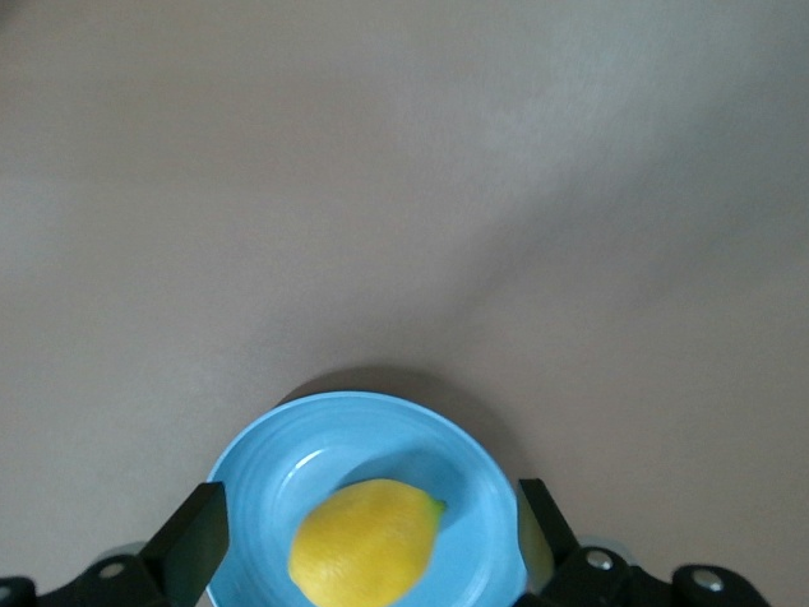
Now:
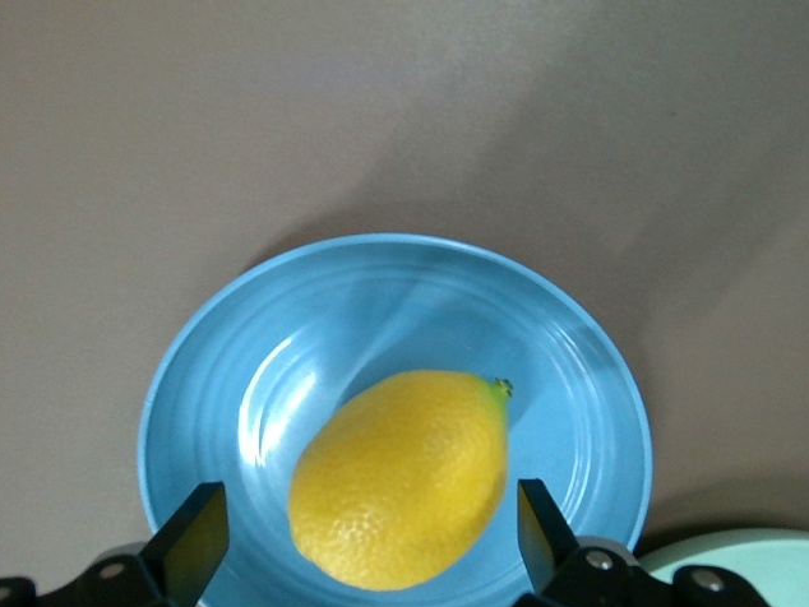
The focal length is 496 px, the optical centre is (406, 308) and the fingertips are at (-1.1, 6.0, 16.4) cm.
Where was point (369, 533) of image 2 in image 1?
[338, 576]
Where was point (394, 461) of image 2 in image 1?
[363, 536]
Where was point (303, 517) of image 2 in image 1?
[301, 555]
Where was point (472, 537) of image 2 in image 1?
[399, 595]
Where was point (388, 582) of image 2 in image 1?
out of view
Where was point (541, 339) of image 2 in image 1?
[475, 478]
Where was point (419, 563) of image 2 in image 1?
[363, 602]
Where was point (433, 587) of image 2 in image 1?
out of view
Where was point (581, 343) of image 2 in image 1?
[498, 488]
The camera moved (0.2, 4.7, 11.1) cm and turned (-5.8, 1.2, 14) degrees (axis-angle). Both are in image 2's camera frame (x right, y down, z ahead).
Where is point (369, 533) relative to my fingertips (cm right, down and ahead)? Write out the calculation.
Same point in image 1: (338, 576)
Lens distortion: small
Corrected for the turn = (338, 576) rotated by (5.8, -1.2, -14) degrees = (389, 524)
Parallax in x = 389 - 369 = 20 px
Pixels from centre = 389 - 406 = -17 px
Depth = (focal length * move right - pixels from centre * move ahead) / parallax = (496 * 0.2 - (-17) * 11.1) / 20 = (99.2 - (-188.7)) / 20 = 287.9 / 20 = 14.4 cm
Right of the camera = (x - centre x) * depth / focal length = (369 - 406) * 14.4 / 496 = -1.1 cm
Down from the camera = (y - centre y) * depth / focal length = (533 - 308) * 14.4 / 496 = 6.5 cm
From the fingertips = (right, down, depth) - fingertips = (-1.1, 6.5, 14.4) - (-1.1, 6.0, 16.4) = (0.0, 0.5, -2.0) cm
If I closed now, would that point be between the fingertips? yes
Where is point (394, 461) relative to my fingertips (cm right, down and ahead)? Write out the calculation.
Same point in image 1: (363, 536)
Lens distortion: small, but the shift is too small to rely on once the turn is undone
Estimated depth ≈ 15.5 cm
Right of the camera = (x - centre x) * depth / focal length = (394 - 406) * 15.5 / 496 = -0.4 cm
Down from the camera = (y - centre y) * depth / focal length = (461 - 308) * 15.5 / 496 = 4.8 cm
From the fingertips = (right, down, depth) - fingertips = (-0.4, 4.8, 15.5) - (-1.1, 6.0, 16.4) = (0.7, -1.2, -0.9) cm
If I closed now, would that point be between the fingertips? maybe
